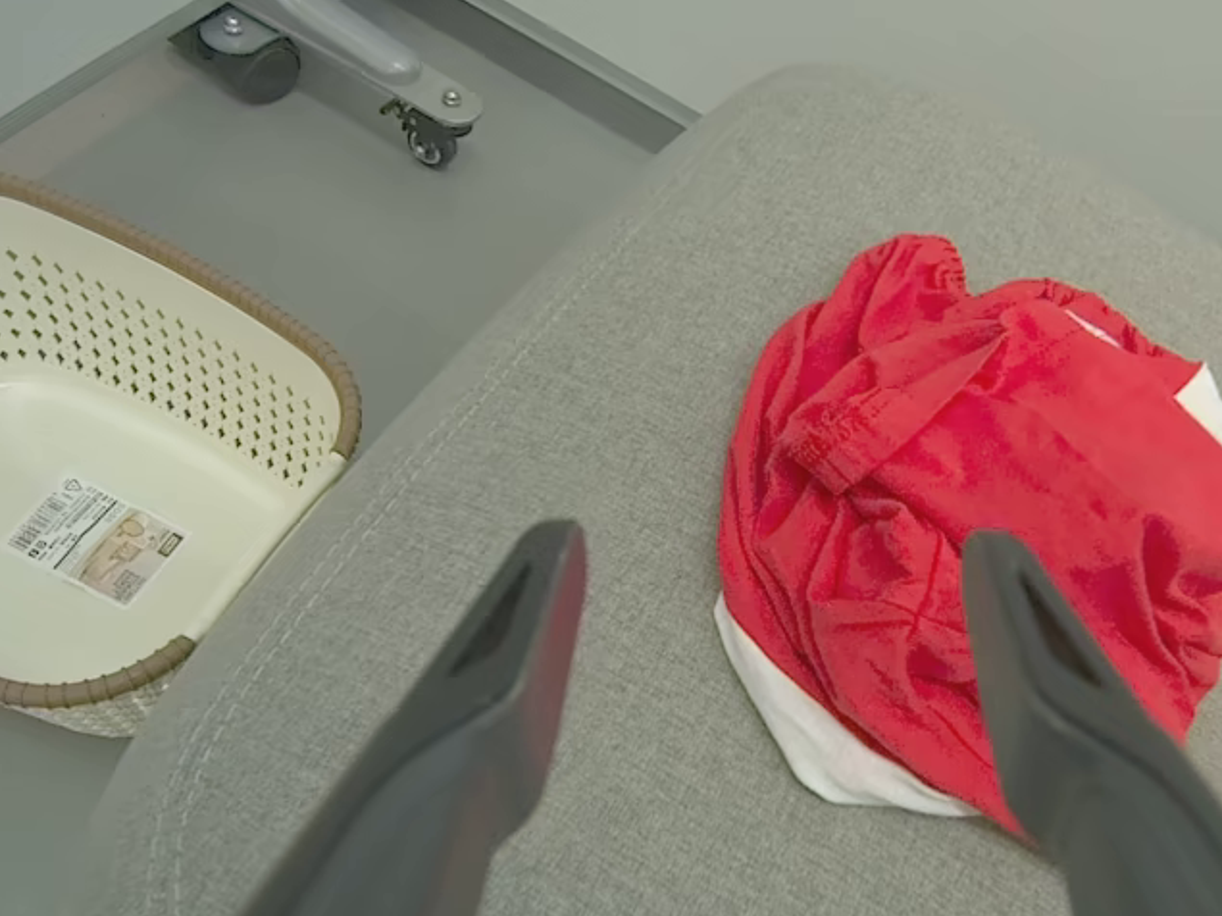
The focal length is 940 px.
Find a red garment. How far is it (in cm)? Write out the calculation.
Pixel: (957, 410)
Edges: (758, 367), (1214, 677)
Apparent size = √((1214 − 758)² + (677 − 367)²) = 551 px
Real size ≈ 17.4 cm
Distance from the camera = focal length × real size / apparent size = 940 × 17.4 / 551 = 29.7 cm
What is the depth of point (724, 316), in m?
0.346
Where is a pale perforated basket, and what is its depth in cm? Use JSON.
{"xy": [0, 439], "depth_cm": 57.9}
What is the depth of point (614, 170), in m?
0.843
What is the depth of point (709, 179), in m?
0.401
